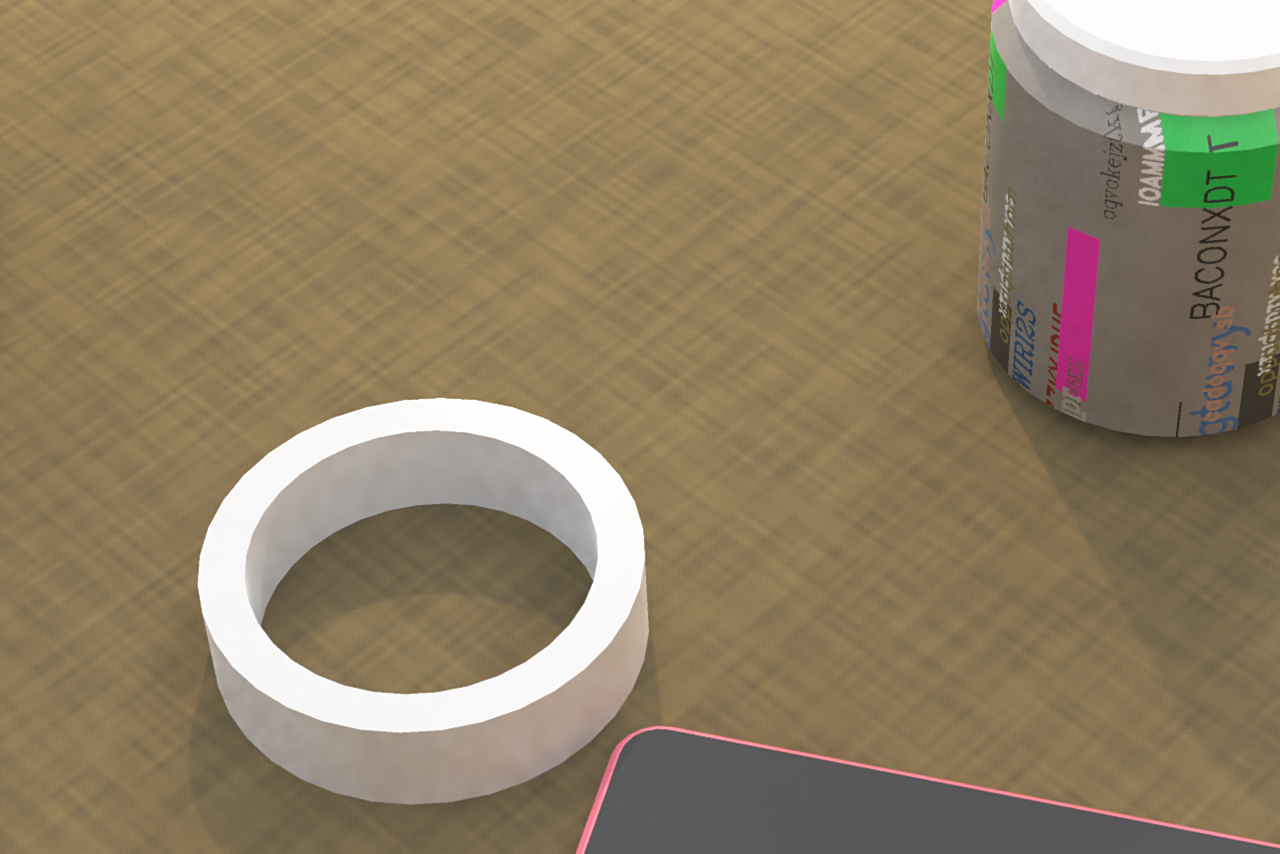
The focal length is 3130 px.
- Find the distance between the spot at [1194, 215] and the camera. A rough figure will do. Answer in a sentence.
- I'd estimate 664 mm.
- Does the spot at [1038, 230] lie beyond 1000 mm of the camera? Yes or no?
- no
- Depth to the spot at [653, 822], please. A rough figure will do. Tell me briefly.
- 639 mm, roughly.
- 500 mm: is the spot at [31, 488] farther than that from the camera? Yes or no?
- yes
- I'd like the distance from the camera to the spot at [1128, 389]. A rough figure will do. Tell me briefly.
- Around 704 mm.
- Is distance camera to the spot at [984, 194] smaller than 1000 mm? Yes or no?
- yes
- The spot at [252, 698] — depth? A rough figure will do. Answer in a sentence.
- That's 653 mm.
